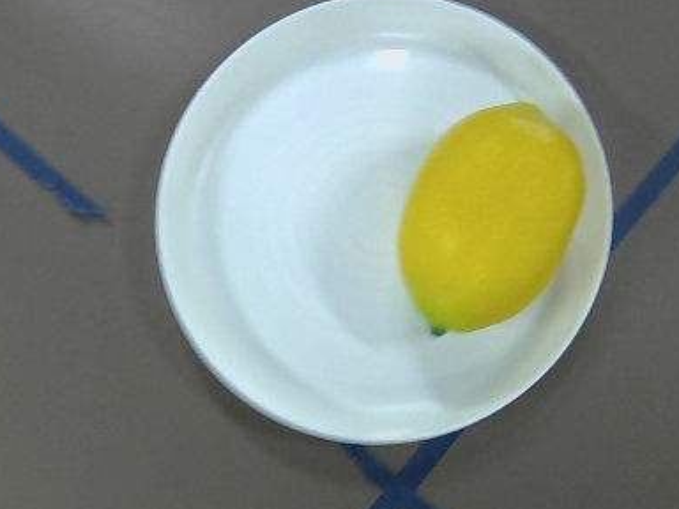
<question>Camera distance of the surface at x=326, y=220? Measure in millimeters. Format: JSON</question>
<answer>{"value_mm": 334}</answer>
<question>Could you tell me how far apart the surface at x=287, y=490 and the surface at x=595, y=184 really are? Measure in millimeters. Format: JSON</question>
<answer>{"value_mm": 171}</answer>
<question>Between the surface at x=260, y=481 and the surface at x=259, y=276, how far is it? Measure in millimeters. Format: JSON</question>
<answer>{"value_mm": 80}</answer>
<question>What's the distance to the surface at x=259, y=276 from the camera position? Measure in millimeters. Format: JSON</question>
<answer>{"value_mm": 329}</answer>
<question>From the camera's point of view, is the surface at x=287, y=490 more than 400 mm away? Format: JSON</question>
<answer>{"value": false}</answer>
<question>what is distance of the surface at x=260, y=481 to the camera
Measure in millimeters. Format: JSON</question>
<answer>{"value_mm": 313}</answer>
<question>Please determine how far apart the surface at x=326, y=220 and the surface at x=290, y=502 are. Measure in millimeters. Format: JSON</question>
<answer>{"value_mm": 112}</answer>
